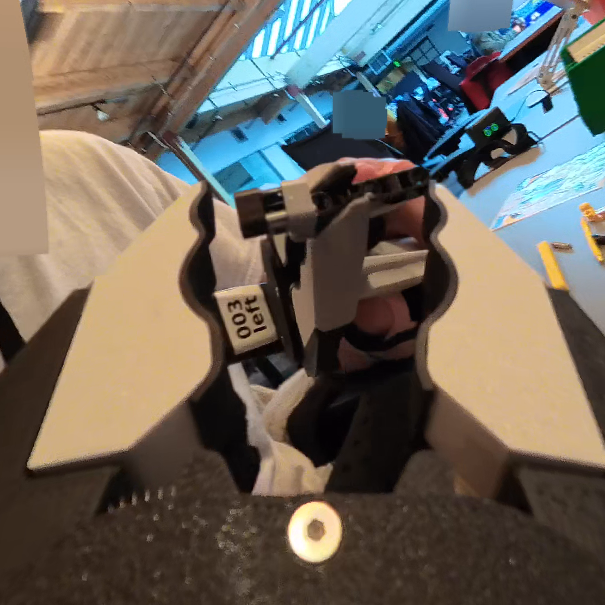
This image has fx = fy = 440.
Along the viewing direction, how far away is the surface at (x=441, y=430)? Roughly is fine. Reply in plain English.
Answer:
About 7 cm.
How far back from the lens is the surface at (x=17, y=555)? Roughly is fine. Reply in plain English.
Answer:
Roughly 6 cm from the viewpoint.
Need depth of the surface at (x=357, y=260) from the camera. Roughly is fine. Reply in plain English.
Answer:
It's roughly 14 cm from the lens.
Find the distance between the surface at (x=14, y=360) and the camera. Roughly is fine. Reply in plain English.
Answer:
Roughly 8 cm from the viewpoint.
